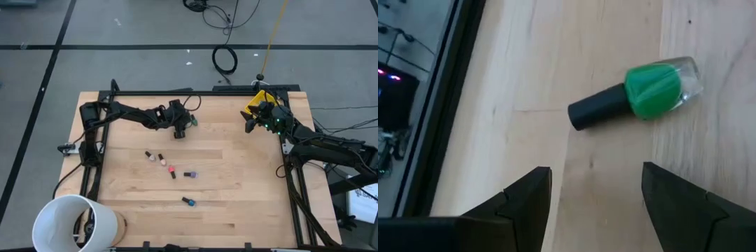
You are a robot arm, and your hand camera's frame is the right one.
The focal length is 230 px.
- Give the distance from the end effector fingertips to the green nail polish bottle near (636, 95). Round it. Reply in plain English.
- The fingertips are 4 centimeters from the green nail polish bottle near (636, 95).
